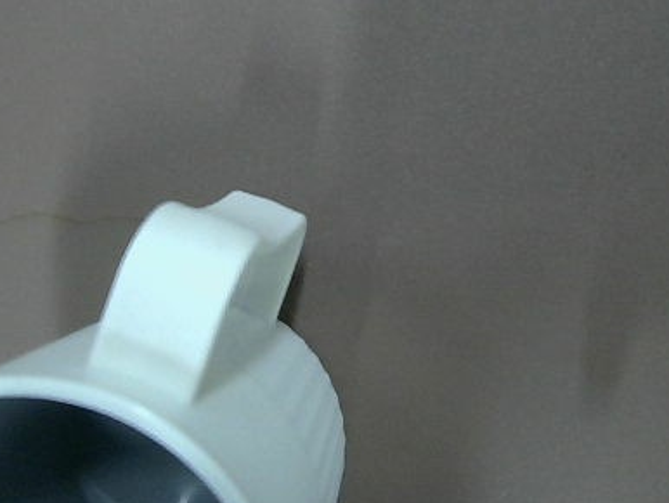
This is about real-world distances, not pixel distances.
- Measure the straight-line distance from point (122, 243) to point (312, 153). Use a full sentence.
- Point (122, 243) and point (312, 153) sit about 0.06 metres from each other.
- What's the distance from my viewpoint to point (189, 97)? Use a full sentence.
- Looking through the camera, point (189, 97) is about 0.21 metres away.
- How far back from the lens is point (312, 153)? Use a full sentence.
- The distance between the lens and point (312, 153) is 0.21 metres.
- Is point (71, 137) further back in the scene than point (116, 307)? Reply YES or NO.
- YES
